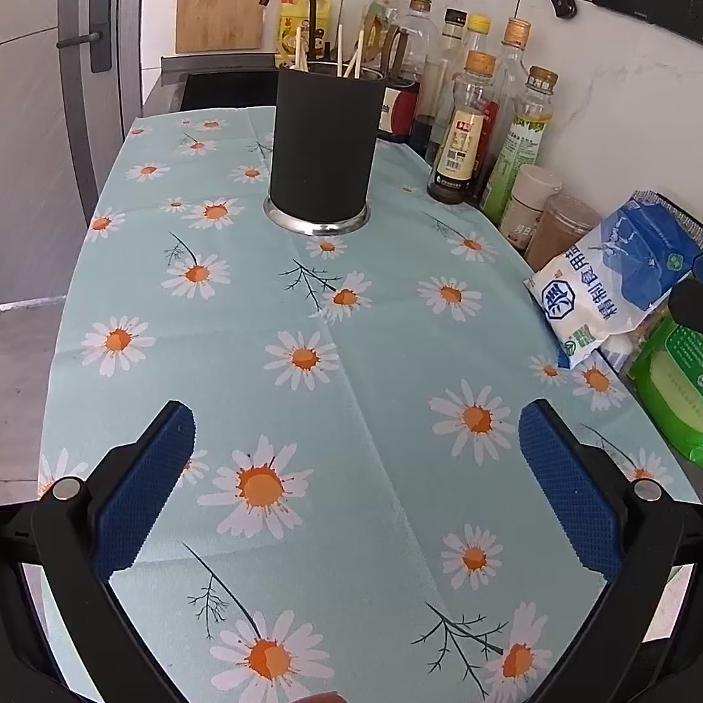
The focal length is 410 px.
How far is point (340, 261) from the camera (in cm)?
38.9
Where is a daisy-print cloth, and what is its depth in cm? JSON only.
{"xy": [355, 532], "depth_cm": 20.4}
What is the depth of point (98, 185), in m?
1.149
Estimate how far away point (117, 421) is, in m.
0.227
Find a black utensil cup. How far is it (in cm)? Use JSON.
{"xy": [325, 127], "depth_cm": 35.1}
